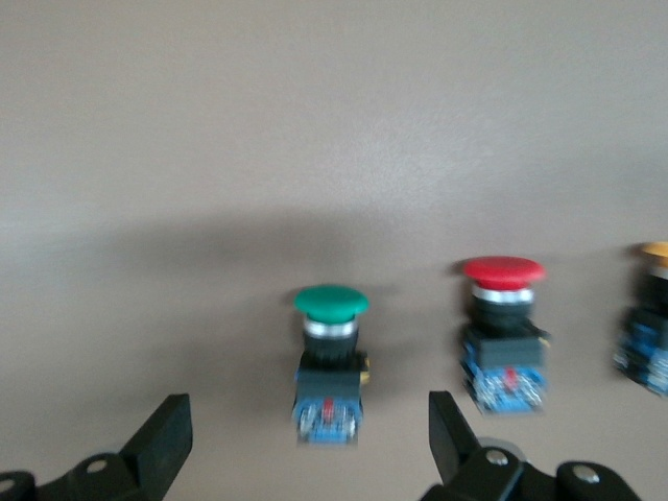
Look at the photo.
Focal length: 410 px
(1) In an unmirrored copy of the camera image, which side of the green-capped button @ column 324, row 303 would the red-capped button @ column 493, row 271 appear on: right or left?
Solution: right
(2) If you trim the photo inward from its left edge, which gets cut off first, the green-capped button @ column 324, row 303 or the red-capped button @ column 493, row 271?
Solution: the green-capped button
